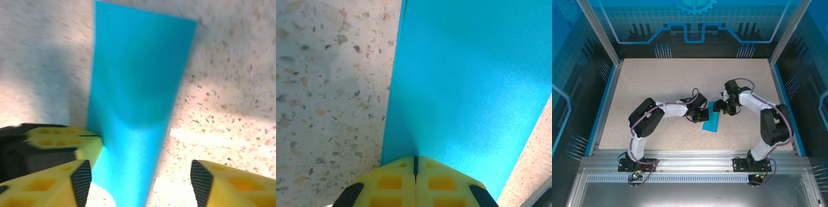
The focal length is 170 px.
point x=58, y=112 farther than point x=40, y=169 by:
66 mm
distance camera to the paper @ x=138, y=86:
134 mm
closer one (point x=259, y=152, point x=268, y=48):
Point x=268, y=48
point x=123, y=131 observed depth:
153 mm
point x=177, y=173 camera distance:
149 mm
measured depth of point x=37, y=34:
160 mm
